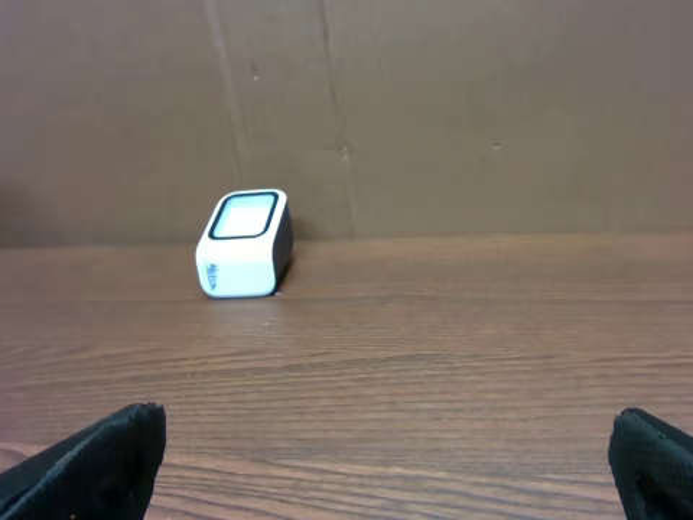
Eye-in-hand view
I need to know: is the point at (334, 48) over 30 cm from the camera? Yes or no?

Yes

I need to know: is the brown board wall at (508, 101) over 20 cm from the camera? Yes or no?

Yes

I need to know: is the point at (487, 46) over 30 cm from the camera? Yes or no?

Yes

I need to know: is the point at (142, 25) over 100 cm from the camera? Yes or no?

No

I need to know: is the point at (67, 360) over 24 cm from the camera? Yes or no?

Yes

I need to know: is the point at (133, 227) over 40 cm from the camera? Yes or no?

Yes

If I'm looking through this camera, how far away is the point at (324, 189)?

About 63.5 cm

